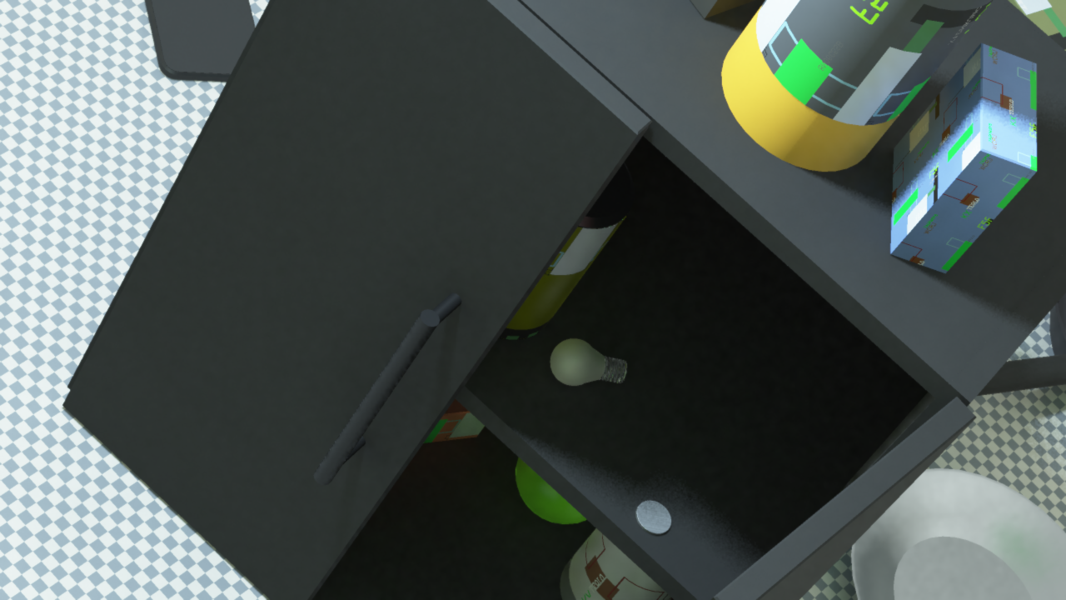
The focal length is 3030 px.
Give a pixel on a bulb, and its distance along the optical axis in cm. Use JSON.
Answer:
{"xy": [585, 364], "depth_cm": 169.8}

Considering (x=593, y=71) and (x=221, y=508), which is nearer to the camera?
(x=593, y=71)

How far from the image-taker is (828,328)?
5.970ft

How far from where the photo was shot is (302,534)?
5.975 feet

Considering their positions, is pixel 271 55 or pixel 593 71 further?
pixel 271 55

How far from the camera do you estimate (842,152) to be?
4.959ft

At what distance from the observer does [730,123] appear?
1.52 m

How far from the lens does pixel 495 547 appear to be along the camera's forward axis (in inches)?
76.88

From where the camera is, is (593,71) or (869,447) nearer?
(593,71)

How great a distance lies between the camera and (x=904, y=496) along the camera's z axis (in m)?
2.11

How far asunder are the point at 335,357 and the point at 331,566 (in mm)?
169

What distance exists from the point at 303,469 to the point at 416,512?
0.565ft

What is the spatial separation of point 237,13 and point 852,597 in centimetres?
58.8

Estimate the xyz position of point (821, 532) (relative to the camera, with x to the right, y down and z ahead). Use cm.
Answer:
(13.3, 10.7, 139.3)

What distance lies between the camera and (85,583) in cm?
183.5

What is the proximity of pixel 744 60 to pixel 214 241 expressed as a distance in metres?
0.37

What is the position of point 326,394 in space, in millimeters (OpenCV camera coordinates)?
(-118, 54, 1736)

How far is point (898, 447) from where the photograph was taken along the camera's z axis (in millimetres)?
1441
